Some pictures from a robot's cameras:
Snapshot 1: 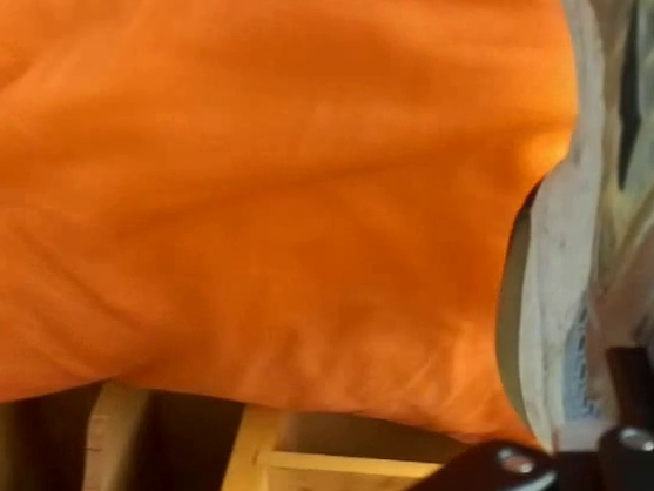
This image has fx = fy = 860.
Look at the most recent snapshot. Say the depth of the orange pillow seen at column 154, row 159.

The depth is 315 mm.

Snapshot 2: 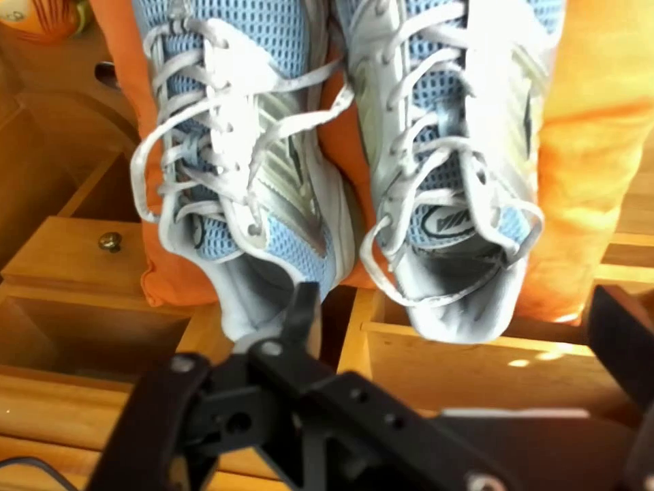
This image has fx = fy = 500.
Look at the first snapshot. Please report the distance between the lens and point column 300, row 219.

Around 329 mm.

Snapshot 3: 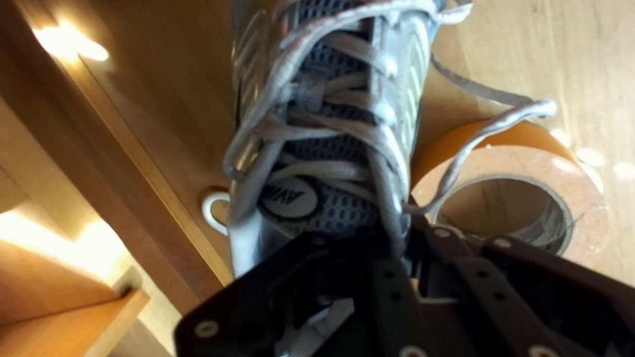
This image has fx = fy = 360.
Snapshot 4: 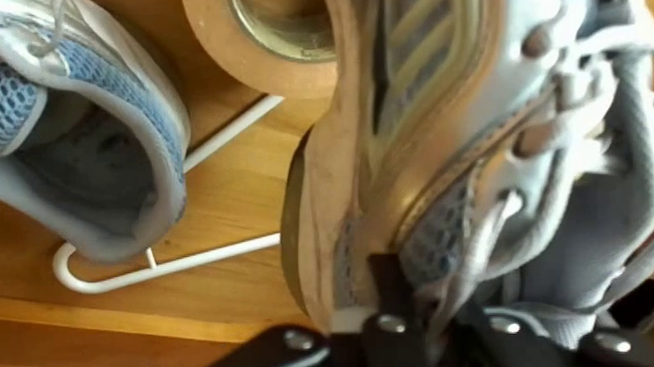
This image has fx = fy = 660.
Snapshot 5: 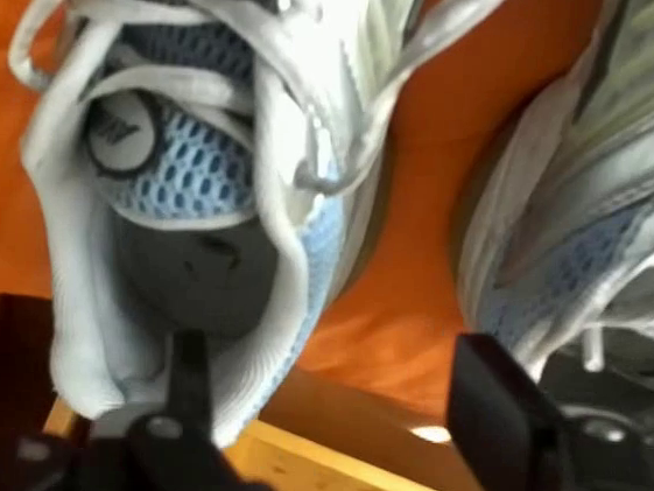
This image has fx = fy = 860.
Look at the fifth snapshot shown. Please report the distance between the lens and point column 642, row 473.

It's about 121 mm away.

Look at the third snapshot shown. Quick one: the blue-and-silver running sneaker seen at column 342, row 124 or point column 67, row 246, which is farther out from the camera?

Point column 67, row 246 is the farther one.

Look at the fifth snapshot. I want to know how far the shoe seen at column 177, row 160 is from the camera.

Close to 162 mm.

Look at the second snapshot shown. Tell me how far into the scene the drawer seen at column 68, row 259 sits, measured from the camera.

About 505 mm from the camera.

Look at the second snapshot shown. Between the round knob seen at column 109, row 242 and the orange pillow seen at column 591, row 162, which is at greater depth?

Farther: the round knob

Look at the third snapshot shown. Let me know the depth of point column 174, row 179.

Somewhere near 329 mm.

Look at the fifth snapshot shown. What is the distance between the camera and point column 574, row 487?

I'd estimate 111 mm.

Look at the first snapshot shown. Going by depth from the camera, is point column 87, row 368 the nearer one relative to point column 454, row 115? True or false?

False.

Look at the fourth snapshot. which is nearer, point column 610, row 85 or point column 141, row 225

Closer: point column 610, row 85

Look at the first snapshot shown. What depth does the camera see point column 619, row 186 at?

That's 144 mm.

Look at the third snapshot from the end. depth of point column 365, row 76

Approximately 122 mm.

